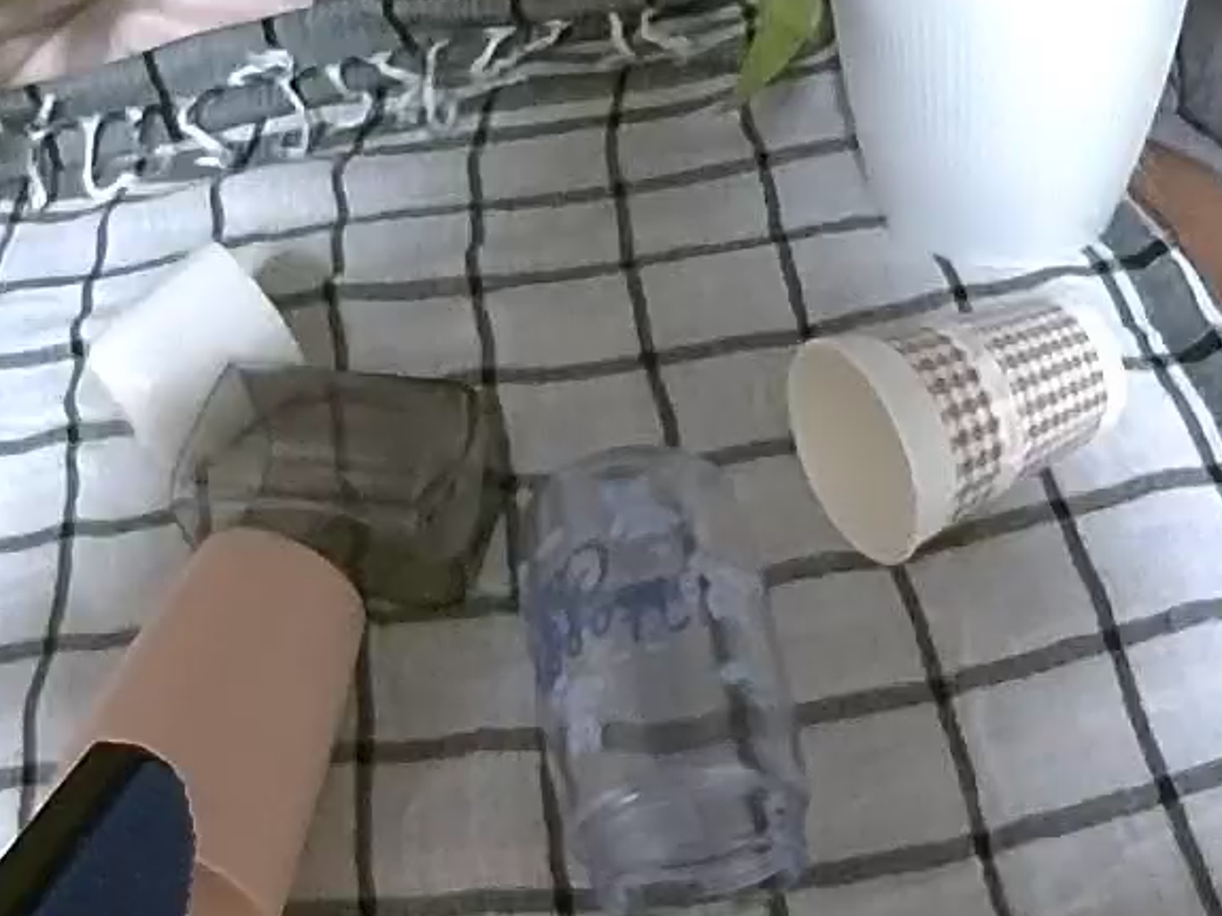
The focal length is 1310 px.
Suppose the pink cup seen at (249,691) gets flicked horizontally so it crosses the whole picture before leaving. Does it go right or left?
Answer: right
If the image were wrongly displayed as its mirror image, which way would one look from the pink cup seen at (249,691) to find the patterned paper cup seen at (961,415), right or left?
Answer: left
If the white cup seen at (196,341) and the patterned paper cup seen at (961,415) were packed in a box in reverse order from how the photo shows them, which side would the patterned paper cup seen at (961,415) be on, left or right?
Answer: left
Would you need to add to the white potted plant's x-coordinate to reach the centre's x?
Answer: no
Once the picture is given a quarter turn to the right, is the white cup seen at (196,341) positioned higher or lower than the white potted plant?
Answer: higher
